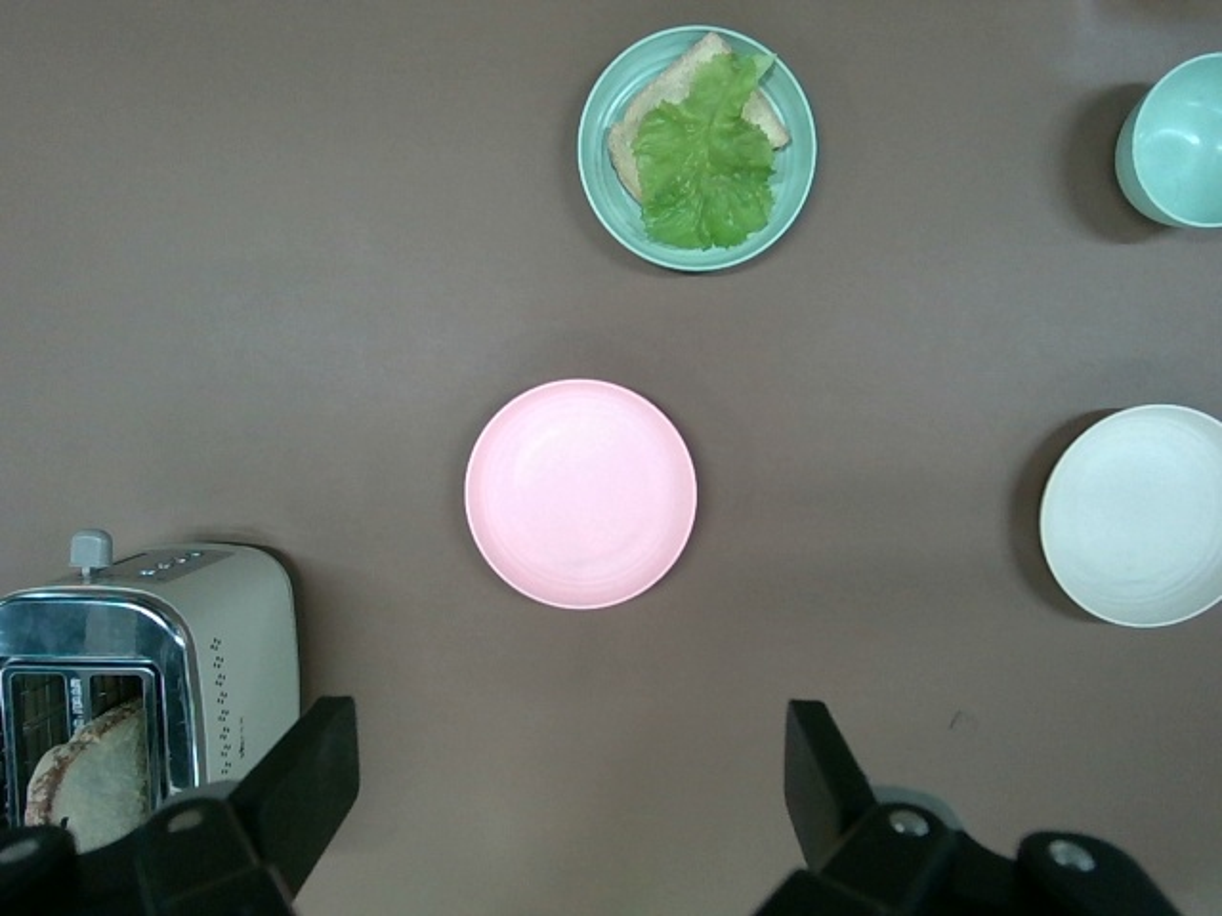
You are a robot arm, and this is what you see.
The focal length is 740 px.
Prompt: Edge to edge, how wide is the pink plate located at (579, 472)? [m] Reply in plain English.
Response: About 0.195 m across.

